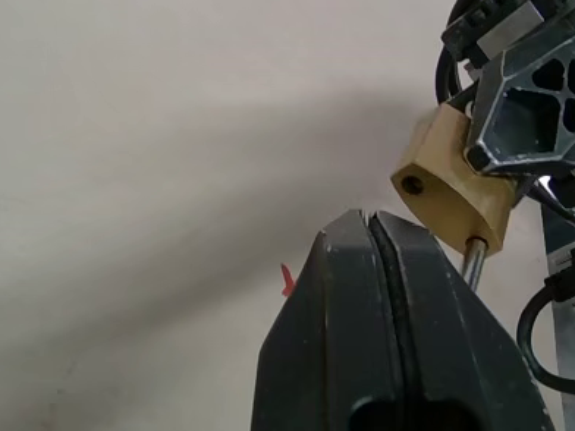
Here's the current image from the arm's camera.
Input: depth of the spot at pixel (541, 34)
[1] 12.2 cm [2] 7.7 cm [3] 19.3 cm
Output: 1
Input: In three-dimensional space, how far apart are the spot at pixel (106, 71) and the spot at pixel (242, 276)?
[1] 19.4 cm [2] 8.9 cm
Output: 2
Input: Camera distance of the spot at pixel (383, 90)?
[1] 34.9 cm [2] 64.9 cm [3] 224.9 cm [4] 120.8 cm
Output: 1
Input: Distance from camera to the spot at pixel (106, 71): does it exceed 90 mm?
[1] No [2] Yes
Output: 2
